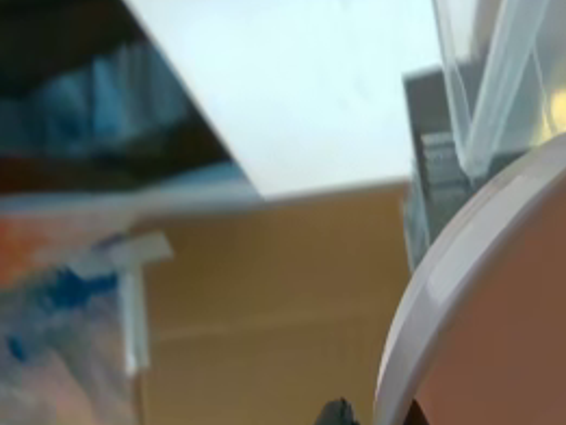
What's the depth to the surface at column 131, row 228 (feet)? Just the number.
4.5

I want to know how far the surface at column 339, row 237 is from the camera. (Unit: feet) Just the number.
4.2

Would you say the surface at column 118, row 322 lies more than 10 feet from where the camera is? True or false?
False.

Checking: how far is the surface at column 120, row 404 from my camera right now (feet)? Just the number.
4.3

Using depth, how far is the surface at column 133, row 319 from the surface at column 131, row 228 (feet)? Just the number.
0.6

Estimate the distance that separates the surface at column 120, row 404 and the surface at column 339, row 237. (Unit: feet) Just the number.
1.6

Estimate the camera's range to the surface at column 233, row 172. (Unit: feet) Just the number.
4.5

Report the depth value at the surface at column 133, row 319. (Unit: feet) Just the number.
4.4

